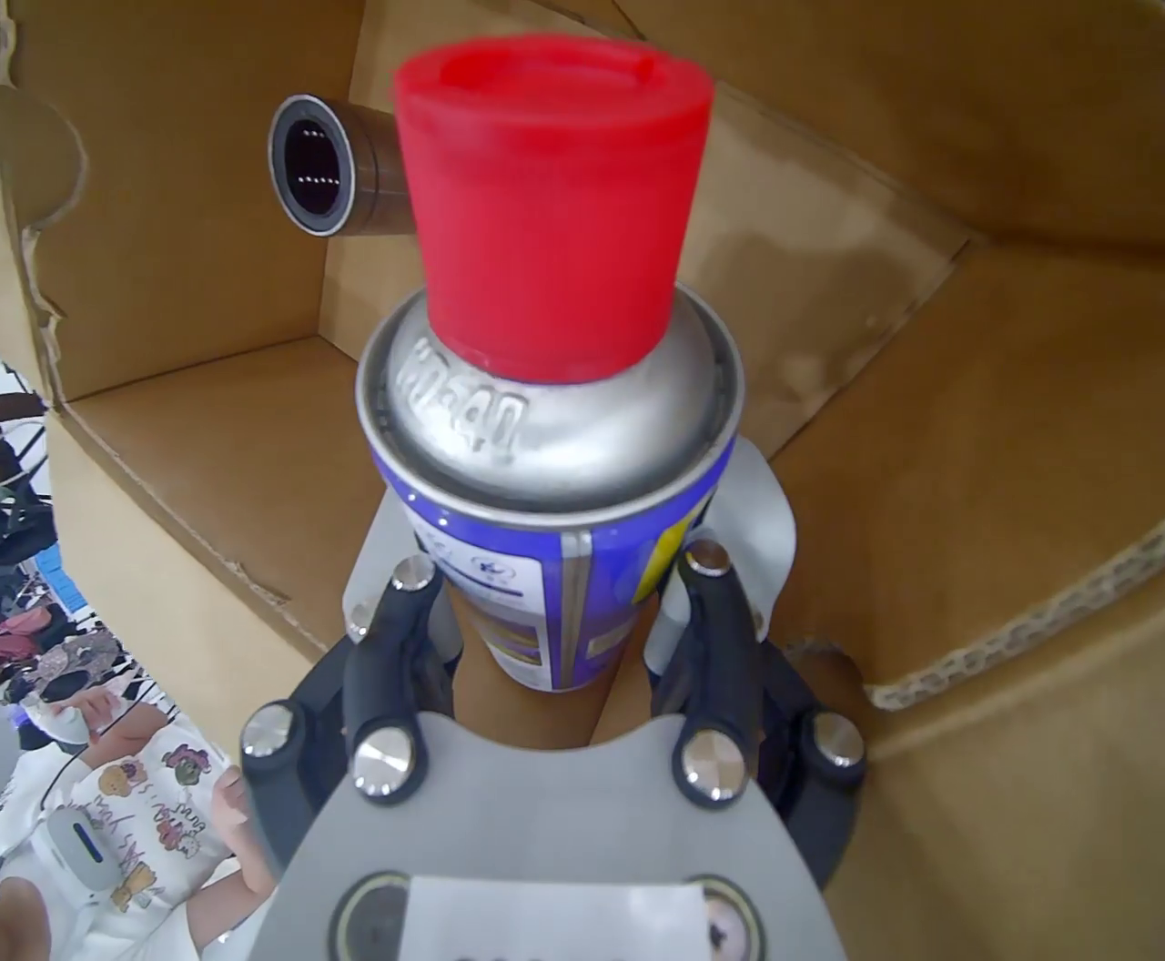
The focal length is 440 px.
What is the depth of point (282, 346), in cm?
28.9
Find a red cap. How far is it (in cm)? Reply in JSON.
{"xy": [552, 158], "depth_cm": 4.1}
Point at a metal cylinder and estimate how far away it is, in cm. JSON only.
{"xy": [353, 161], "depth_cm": 16.4}
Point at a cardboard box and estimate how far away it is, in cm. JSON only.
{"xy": [928, 228], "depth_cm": 15.0}
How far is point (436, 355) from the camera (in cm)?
6.6
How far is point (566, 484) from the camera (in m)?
0.063
